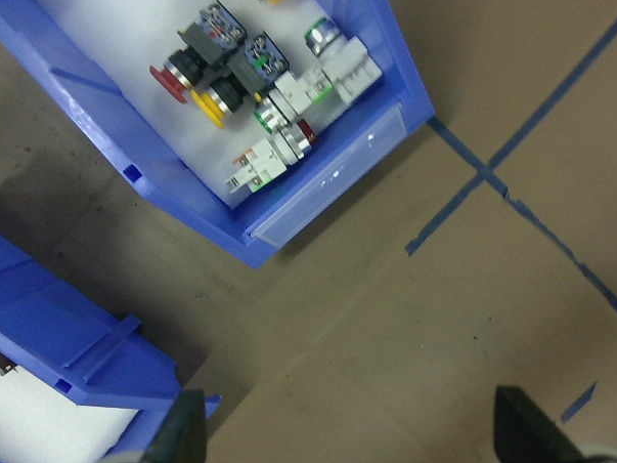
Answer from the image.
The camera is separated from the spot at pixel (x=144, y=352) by 44.0 cm.
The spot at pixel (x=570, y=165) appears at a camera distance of 43.4 cm.
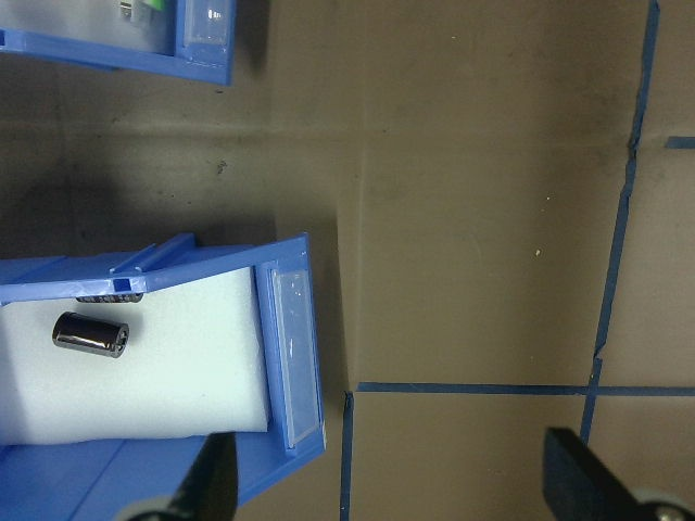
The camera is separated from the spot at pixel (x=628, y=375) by 48.8 cm.
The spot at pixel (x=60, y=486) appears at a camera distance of 40.2 cm.
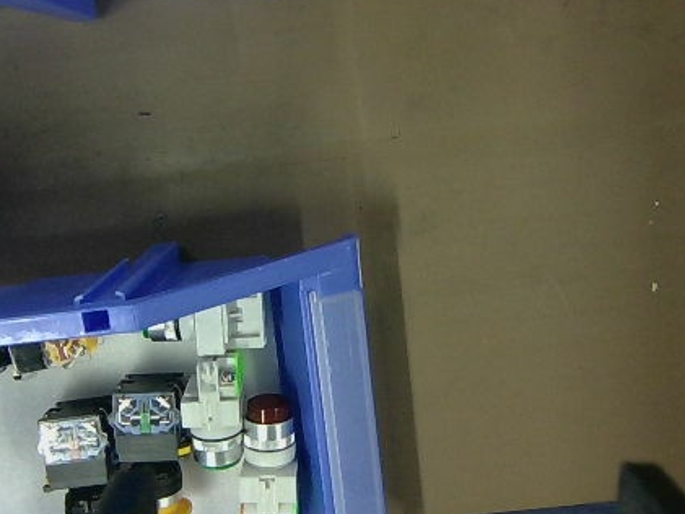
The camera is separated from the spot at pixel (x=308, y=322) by 36.5 cm.
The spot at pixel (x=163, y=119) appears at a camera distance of 41.6 cm.
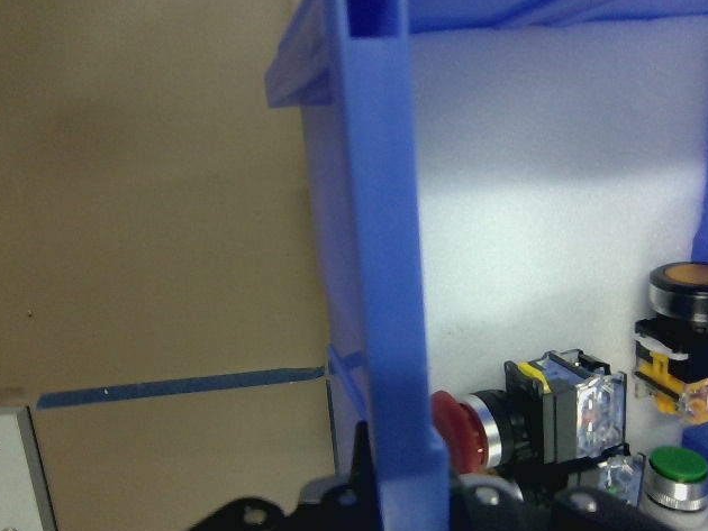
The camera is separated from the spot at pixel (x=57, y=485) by 33.1 cm.
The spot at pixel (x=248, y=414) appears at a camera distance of 33.3 cm.
